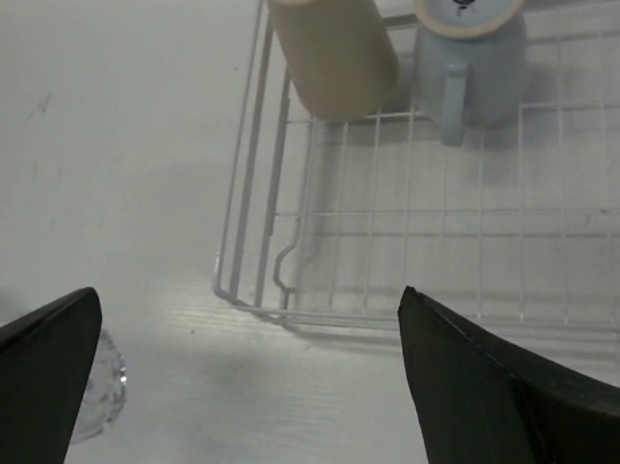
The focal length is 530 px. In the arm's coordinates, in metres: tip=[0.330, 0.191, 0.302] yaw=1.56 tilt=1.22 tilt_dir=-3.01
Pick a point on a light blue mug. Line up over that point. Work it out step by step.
Light blue mug: at (470, 32)
Where the gripper would land: (393, 375)
Offset right in the picture ≈ 0.078 m
Offset up in the picture ≈ 0.189 m
Picture right, in the arm's axes = (cos(yaw), sin(yaw)) = (cos(1.56), sin(1.56)) = (0.011, 1.000)
Picture up, in the arm's axes = (-sin(yaw), cos(yaw)) = (-1.000, 0.011)
Move = offset right × picture right + offset up × picture up = 0.078 × (0.011, 1.000) + 0.189 × (-1.000, 0.011) = (-0.188, 0.080) m
Target = tip + move = (0.330, 0.191) + (-0.188, 0.080) = (0.142, 0.271) m
Distance to move = √((-0.188)² + 0.080²) = 0.204 m
Lined up already (within 0.02 m)? 0.204 ≥ 0.02, so no
